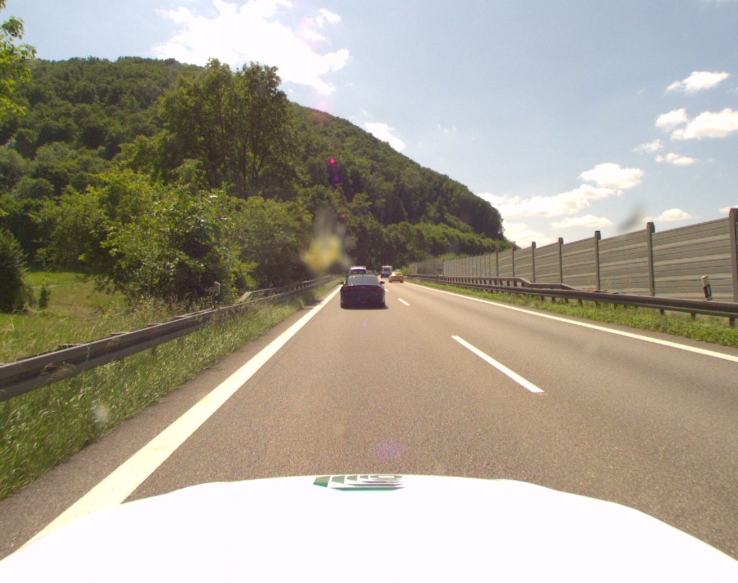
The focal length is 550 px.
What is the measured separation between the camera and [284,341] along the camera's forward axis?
12.1 meters

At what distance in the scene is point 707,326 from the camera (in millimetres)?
11761

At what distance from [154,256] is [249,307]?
18.6 ft

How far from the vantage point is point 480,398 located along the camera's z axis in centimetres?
658

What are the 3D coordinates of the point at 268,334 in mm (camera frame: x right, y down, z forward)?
(-2480, 1025, 13358)

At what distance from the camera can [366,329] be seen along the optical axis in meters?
14.4

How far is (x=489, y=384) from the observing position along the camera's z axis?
7.43 metres

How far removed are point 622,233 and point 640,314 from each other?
6447 millimetres

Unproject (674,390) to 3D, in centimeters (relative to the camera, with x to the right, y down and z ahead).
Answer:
(376, 119, 695)

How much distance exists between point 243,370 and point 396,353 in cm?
292

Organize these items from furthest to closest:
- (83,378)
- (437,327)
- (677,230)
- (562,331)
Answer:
1. (677,230)
2. (437,327)
3. (562,331)
4. (83,378)

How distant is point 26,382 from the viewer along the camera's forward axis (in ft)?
16.1

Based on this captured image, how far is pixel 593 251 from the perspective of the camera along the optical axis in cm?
2249

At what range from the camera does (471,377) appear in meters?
7.86

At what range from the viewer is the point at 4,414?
470 centimetres

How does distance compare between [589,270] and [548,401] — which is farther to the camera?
[589,270]

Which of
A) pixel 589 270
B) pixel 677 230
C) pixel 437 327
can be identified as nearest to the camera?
pixel 437 327

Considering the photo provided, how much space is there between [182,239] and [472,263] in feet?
160

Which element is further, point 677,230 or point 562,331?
point 677,230

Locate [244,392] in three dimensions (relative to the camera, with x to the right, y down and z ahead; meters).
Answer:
(-1.60, 1.27, 7.00)

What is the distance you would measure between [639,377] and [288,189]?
82.7 ft

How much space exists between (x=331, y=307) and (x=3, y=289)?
43.3 metres

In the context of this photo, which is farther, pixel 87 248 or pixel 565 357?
pixel 87 248
